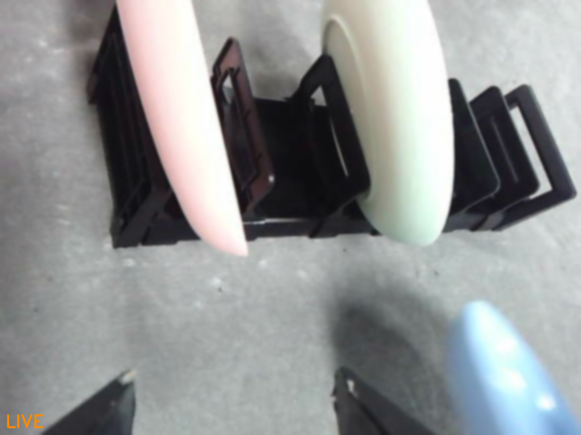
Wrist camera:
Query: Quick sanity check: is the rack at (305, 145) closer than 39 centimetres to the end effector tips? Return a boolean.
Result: True
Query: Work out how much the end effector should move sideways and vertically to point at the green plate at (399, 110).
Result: Right by 8.3 centimetres; up by 5.5 centimetres.
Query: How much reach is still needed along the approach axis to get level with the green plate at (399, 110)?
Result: About 16.7 centimetres.
